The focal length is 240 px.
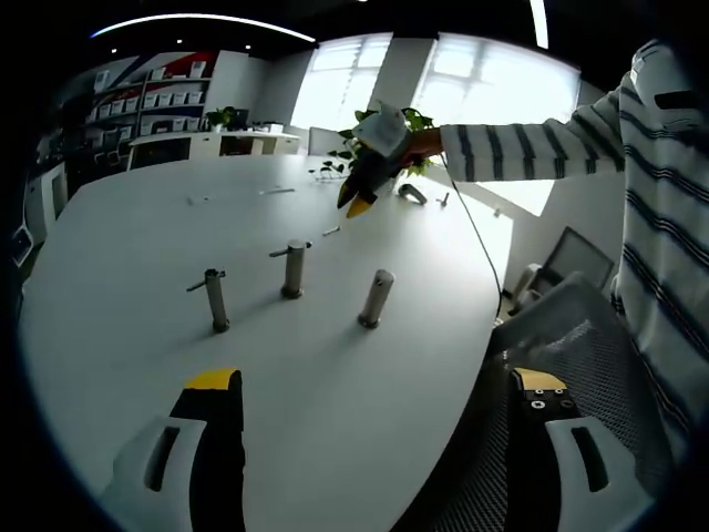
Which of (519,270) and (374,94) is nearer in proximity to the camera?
(519,270)

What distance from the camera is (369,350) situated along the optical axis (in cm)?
22.9

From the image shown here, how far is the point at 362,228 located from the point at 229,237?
0.270 m

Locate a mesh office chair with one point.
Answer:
(554,321)

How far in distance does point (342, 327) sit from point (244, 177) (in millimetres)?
612

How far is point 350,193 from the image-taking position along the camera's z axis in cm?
40.3

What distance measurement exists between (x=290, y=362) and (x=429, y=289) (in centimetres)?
24.2

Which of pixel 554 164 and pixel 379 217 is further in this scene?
pixel 379 217

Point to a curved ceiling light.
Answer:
[199,16]

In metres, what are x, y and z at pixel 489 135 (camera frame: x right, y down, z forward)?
(0.183, -0.210, 0.287)

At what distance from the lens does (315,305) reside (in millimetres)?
262

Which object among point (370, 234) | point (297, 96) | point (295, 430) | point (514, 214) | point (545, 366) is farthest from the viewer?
point (297, 96)

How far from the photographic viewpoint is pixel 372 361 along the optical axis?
0.719 feet

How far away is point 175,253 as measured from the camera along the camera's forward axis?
247 mm

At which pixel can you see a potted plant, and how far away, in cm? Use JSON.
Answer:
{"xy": [224, 116], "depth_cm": 208.1}

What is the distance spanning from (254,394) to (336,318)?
0.125 metres

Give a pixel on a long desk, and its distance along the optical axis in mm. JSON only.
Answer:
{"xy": [212, 143], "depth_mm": 1942}

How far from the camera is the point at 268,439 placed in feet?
0.412

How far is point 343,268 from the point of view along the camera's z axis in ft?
1.126

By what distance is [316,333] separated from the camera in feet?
0.752

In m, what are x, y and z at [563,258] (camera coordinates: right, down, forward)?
(1.172, -0.074, 1.075)
